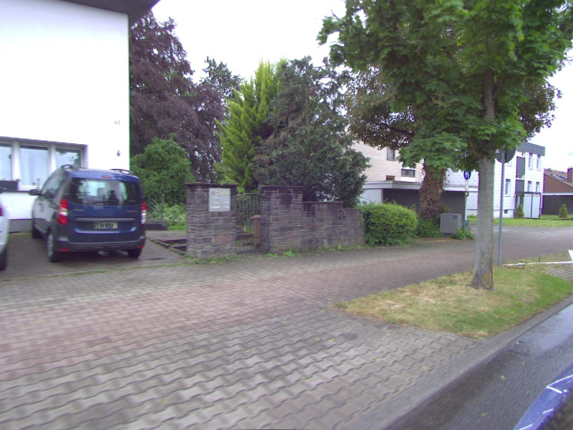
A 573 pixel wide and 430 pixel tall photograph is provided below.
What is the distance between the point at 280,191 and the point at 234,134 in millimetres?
5836

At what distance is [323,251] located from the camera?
986 cm

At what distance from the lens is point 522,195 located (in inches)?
1437

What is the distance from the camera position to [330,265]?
778 centimetres

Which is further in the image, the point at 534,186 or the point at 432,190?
the point at 534,186

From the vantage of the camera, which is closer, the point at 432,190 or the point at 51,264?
the point at 51,264

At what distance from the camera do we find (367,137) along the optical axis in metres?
19.3

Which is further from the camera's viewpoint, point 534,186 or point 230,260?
point 534,186

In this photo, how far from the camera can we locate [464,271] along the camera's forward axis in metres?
7.60

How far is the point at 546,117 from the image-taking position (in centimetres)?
1600

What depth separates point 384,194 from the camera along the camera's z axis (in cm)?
2012

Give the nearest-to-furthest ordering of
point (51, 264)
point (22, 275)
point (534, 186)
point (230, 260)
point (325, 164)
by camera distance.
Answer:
point (22, 275) → point (51, 264) → point (230, 260) → point (325, 164) → point (534, 186)

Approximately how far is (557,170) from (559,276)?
61131mm

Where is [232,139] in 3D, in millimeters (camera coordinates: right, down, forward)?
(-2117, -2806, 13729)

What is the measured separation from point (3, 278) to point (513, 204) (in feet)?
127

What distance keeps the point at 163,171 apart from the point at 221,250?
30.4 ft

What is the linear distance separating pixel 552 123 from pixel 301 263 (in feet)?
48.5

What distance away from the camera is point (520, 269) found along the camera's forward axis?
827cm

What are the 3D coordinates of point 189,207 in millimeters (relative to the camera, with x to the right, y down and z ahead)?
(-2123, -161, 7719)

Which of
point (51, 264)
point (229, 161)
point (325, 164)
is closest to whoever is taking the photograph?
point (51, 264)

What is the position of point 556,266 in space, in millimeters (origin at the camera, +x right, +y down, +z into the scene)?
(6723, 1219, 9160)

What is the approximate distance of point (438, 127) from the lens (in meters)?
5.58

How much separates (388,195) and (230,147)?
33.1 ft
